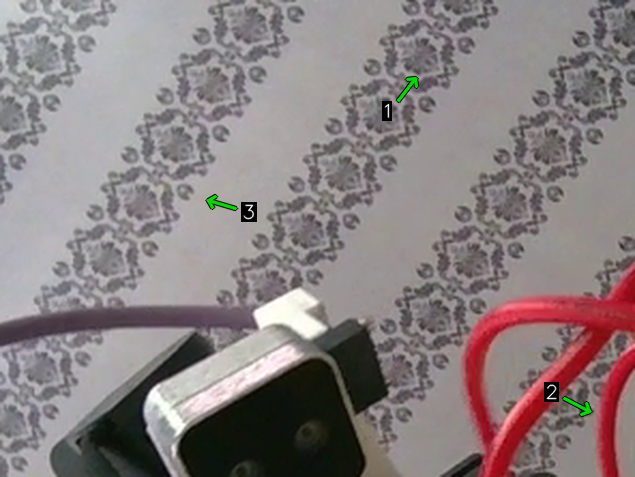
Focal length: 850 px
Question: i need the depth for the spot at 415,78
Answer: 29.3 inches.

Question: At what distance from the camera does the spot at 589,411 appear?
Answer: Close to 28.6 inches.

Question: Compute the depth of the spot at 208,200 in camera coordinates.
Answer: Somewhere near 30.6 inches.

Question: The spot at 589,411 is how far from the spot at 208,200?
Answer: The distance is about 15.3 inches.

